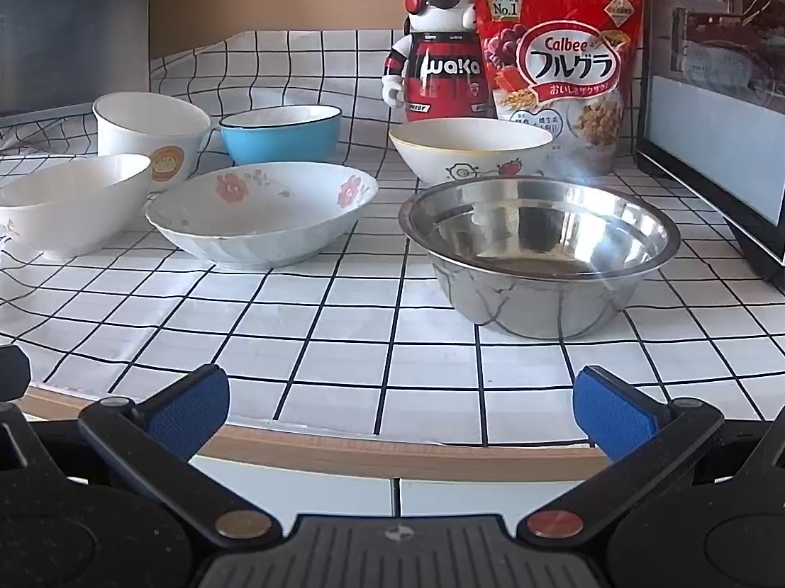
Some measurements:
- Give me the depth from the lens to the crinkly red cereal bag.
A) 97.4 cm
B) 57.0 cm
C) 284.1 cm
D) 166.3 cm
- B
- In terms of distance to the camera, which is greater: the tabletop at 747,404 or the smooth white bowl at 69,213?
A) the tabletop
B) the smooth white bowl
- B
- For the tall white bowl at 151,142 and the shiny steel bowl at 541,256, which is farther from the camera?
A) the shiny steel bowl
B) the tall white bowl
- B
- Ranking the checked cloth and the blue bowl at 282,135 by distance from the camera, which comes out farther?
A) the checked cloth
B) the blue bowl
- B
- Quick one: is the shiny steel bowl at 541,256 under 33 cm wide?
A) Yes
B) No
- A
